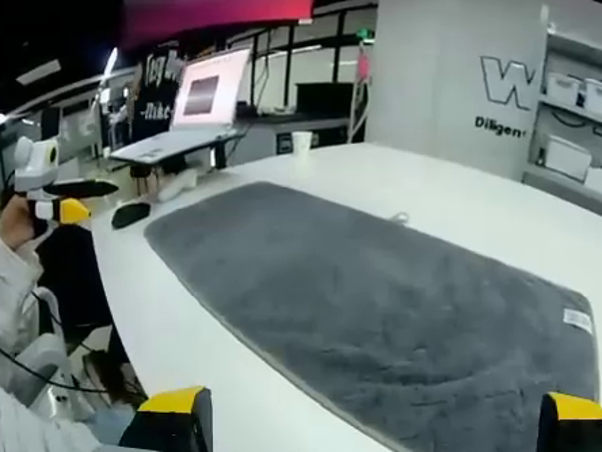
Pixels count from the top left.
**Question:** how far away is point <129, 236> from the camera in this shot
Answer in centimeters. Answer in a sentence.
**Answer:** Relative to the camera, point <129, 236> sits at a depth of 50.1 cm.

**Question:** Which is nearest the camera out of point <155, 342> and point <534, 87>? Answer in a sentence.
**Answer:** Of point <155, 342> and point <534, 87>, the lower depth value goes to point <155, 342>.

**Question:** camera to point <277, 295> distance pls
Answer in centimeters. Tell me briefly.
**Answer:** The camera's distance to point <277, 295> comes out to 32.6 cm.

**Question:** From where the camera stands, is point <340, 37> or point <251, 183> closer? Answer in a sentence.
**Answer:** Weighing point <340, 37> against point <251, 183> for camera distance, the nearer is point <251, 183>.

